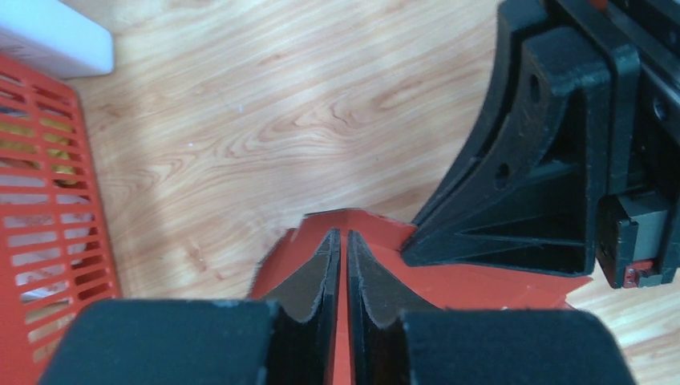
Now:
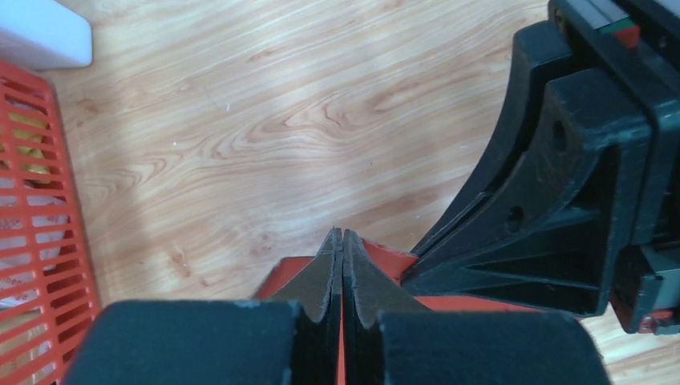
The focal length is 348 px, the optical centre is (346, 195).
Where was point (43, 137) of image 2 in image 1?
[70, 140]
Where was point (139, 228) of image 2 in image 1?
[158, 226]
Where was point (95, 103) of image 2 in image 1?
[116, 108]
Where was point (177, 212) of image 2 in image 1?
[193, 209]
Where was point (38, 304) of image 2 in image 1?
[67, 295]
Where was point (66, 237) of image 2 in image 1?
[91, 234]
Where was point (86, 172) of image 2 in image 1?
[108, 173]
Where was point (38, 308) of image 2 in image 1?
[67, 299]
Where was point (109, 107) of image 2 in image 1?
[129, 112]
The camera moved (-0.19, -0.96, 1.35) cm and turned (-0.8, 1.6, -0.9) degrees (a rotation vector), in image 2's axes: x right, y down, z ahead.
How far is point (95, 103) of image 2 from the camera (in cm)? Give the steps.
Same point in image 1: (116, 108)
Lens distortion: small
Corrected for the turn = (116, 108) rotated by (0.8, -1.6, 0.9) degrees = (102, 97)
Parallax in x = 102 - 95 = 7 px, too small to triangulate
Depth by eye: about 34.1 cm
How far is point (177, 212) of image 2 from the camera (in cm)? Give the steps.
Same point in image 1: (193, 209)
Lens distortion: small
Corrected for the turn = (193, 209) rotated by (0.8, -1.6, 0.9) degrees = (181, 202)
Parallax in y = 202 - 212 = -10 px
Pixels from centre = 202 - 195 = 7 px
Depth = (focal length * move down - pixels from centre * move ahead) / parallax = (348 * (-0.96) - 7 * 1.35) / (-10) = (-334.08 - 9.45) / (-10) = -343.53 / (-10) = 34.4 cm
